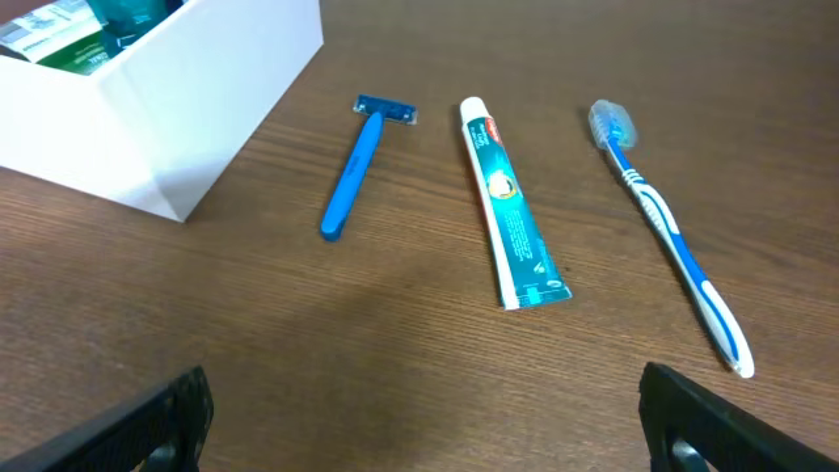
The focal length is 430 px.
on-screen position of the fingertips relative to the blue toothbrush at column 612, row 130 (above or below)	Below.
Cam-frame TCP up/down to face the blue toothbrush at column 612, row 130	Up.
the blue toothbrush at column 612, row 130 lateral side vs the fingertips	Right.
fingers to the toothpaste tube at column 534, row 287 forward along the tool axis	11 cm.
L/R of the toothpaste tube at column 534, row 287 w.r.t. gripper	Right.
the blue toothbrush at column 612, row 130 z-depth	28 cm.
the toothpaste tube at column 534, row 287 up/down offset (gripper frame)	4 cm down.
